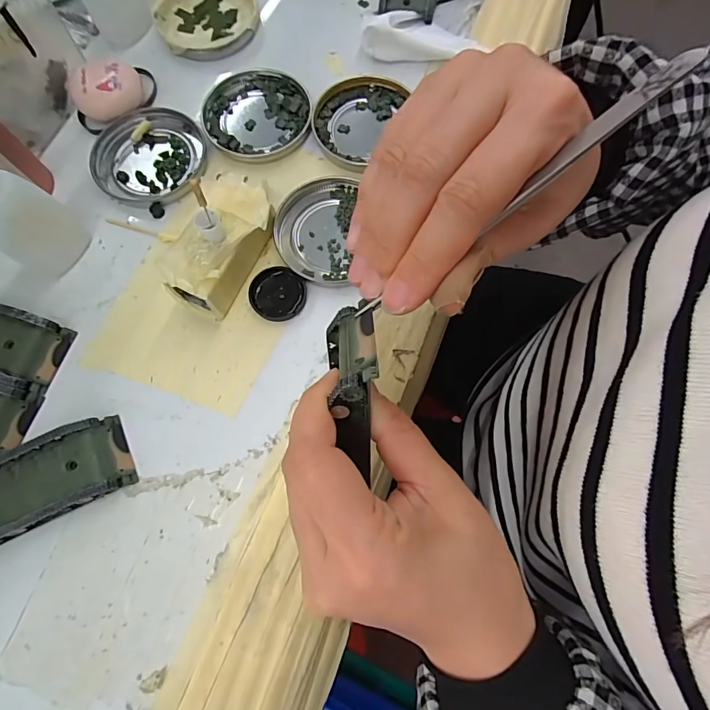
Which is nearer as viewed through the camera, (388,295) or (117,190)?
(388,295)

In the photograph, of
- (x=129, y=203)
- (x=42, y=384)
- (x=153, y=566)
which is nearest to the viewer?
(x=153, y=566)

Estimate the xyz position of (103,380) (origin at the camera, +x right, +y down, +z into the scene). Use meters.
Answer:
(-0.155, 0.015, 0.260)

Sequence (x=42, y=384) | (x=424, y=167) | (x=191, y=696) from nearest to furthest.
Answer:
(x=424, y=167), (x=191, y=696), (x=42, y=384)

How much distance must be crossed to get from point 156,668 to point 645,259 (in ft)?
1.025

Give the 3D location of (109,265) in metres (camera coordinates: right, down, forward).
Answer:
(-0.166, -0.060, 0.286)

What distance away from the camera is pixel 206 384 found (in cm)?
25.9

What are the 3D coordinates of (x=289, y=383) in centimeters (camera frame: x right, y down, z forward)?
(-4.0, 1.7, 26.0)

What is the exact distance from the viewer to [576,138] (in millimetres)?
137

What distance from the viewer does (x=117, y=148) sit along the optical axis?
31.2cm

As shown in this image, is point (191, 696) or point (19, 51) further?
point (19, 51)

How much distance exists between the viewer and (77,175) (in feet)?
0.999

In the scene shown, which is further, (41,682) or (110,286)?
(110,286)

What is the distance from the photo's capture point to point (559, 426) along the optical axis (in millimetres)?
213

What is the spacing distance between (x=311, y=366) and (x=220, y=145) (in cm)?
17.8

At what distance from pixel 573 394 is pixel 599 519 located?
0.226 ft

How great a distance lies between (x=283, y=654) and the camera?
21.4 centimetres

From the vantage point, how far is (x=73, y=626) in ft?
0.730

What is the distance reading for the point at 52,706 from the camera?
21.2 cm

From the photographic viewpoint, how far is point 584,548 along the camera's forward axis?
16.5 cm

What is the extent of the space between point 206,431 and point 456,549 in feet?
0.532

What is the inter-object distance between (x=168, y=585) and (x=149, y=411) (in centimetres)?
9.8

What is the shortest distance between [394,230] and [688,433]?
0.421ft
